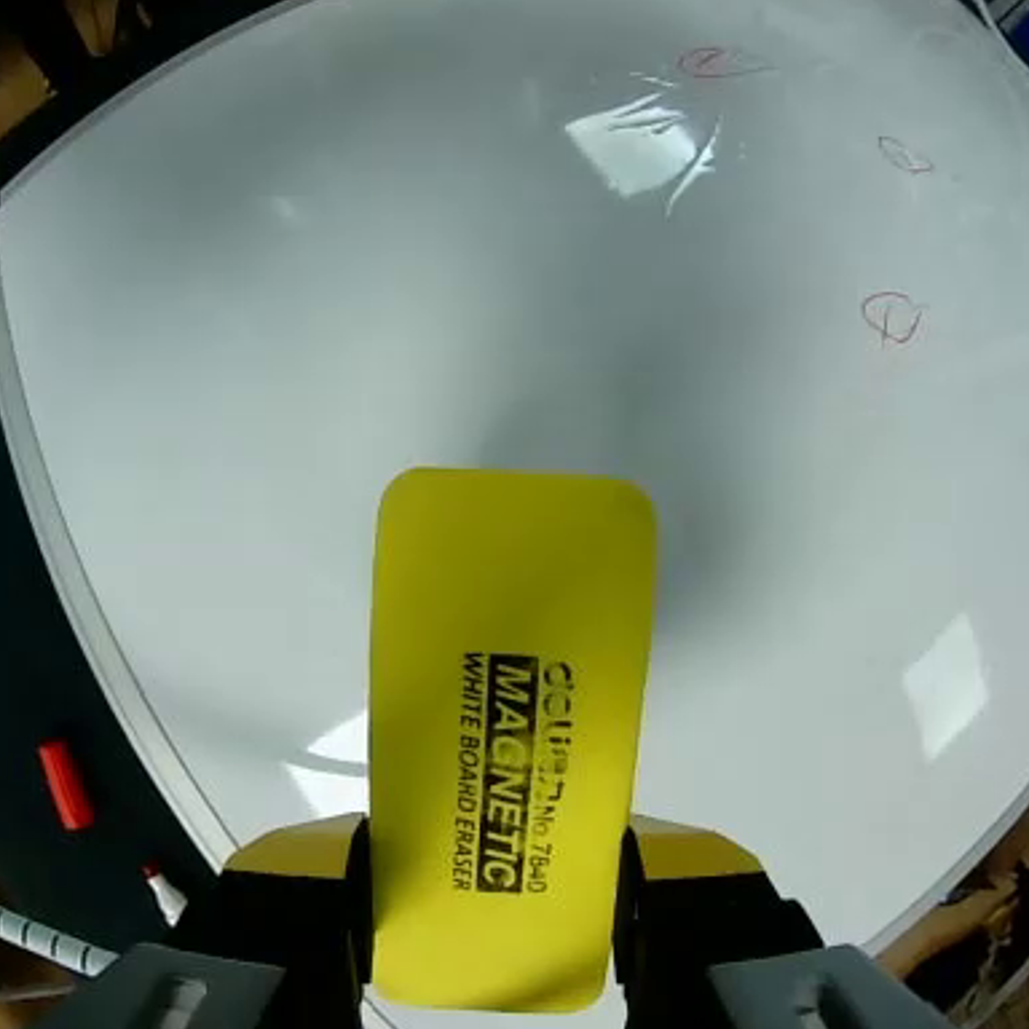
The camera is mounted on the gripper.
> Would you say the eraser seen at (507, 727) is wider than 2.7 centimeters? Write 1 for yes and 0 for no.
1
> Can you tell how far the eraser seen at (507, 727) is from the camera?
9 centimeters
